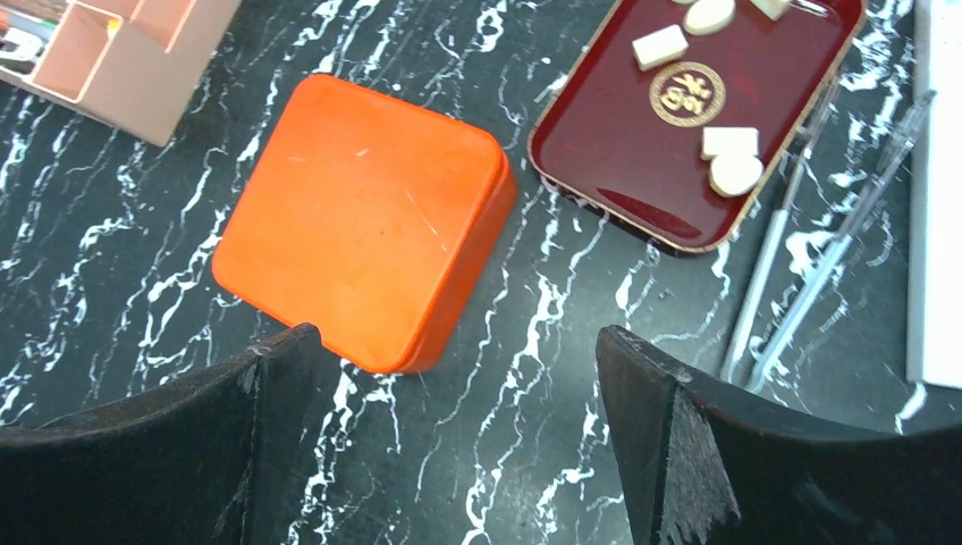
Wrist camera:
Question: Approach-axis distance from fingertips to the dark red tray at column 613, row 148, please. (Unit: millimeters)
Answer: 248mm from the fingertips.

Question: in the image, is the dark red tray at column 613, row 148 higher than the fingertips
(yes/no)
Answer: Yes.

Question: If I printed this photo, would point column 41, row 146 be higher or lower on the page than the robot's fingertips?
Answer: In the photo, point column 41, row 146 appears higher than the robot's fingertips.

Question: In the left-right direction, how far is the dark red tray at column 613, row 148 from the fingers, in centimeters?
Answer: About 11.6cm to the right, I think.

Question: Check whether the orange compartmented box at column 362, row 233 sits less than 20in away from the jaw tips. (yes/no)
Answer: Yes

